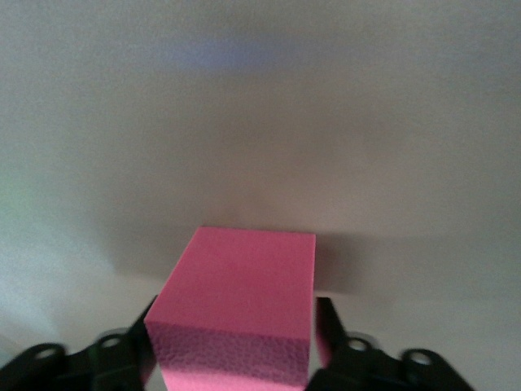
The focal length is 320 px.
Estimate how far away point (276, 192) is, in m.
0.138
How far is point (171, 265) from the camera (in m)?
0.183
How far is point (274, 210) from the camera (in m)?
0.145
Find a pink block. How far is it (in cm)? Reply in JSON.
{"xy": [229, 319], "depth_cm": 10.6}
